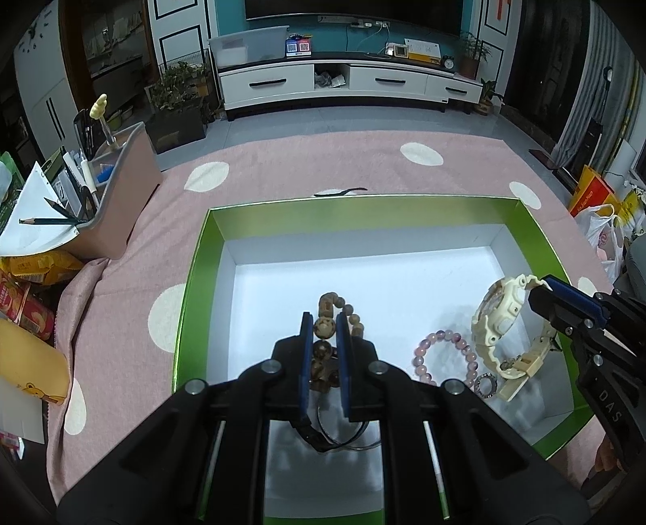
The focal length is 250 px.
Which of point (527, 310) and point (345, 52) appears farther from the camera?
point (345, 52)

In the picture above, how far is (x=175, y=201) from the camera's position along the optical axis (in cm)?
28.3

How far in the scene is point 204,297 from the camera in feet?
0.481

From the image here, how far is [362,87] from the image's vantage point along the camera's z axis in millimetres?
1395

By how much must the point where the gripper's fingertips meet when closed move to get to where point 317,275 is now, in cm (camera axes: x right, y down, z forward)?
(-0.4, -1.8, 8.4)

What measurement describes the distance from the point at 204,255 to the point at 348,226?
10.8cm

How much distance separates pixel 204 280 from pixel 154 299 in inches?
4.10

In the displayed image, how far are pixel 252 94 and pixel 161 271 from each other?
1.538m

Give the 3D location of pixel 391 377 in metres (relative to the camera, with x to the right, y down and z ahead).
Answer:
(0.022, 0.038, 0.069)

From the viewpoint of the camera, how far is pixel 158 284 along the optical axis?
0.210 metres

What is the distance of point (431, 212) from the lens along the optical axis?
185 millimetres

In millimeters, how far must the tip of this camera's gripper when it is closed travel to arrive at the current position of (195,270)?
82

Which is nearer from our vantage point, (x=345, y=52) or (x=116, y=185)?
(x=116, y=185)

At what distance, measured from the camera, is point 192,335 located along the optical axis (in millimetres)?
123

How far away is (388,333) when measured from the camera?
0.602ft

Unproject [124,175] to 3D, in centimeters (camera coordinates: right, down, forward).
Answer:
(-24.8, -10.0, 22.5)

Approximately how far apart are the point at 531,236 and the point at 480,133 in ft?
6.161

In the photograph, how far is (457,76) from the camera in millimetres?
1397

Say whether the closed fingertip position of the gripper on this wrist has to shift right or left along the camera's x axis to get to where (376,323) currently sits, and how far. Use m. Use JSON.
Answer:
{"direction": "right", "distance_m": 0.043}

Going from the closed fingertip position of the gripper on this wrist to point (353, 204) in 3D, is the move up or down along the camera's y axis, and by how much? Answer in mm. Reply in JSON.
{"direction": "up", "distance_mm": 71}

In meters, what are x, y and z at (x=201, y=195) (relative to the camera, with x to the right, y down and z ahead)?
(-0.156, -0.078, 0.286)

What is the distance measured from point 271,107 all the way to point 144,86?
2.543m

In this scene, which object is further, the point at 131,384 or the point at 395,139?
the point at 395,139

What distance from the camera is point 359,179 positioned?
0.301 metres

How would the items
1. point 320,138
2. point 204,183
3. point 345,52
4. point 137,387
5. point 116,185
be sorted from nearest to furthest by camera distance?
point 137,387 < point 116,185 < point 204,183 < point 320,138 < point 345,52

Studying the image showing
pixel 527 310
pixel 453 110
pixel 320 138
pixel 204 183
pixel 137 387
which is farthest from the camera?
pixel 453 110

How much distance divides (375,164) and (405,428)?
0.327m
